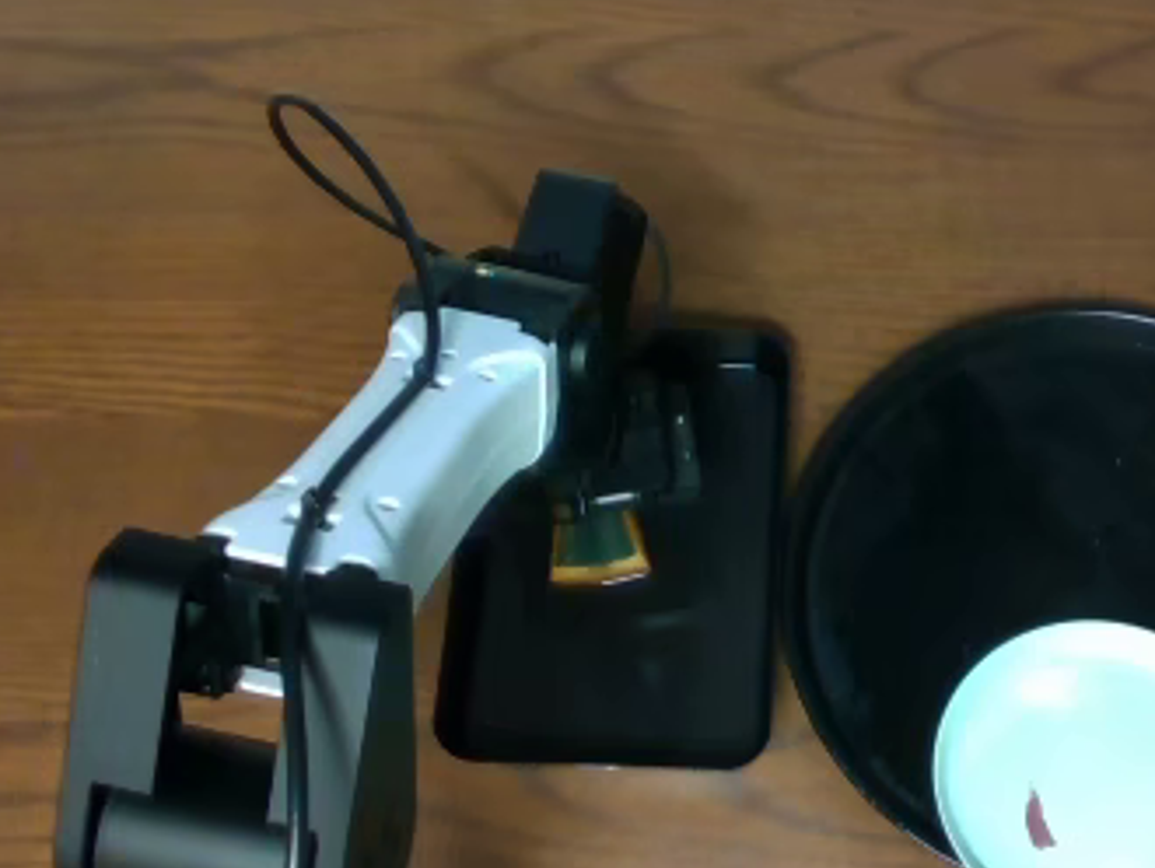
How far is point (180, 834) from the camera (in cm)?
48.1
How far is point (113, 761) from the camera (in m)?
0.479
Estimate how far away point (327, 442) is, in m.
0.552
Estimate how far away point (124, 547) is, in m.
0.482
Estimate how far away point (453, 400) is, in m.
0.584
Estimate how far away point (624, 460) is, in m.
0.830
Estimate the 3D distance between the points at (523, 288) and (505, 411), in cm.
7.5
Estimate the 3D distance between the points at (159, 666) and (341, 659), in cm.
5.7
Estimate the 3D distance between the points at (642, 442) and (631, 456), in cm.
0.9
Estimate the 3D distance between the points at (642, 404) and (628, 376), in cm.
1.7
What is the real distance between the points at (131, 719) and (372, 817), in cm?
7.7
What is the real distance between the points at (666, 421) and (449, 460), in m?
0.299
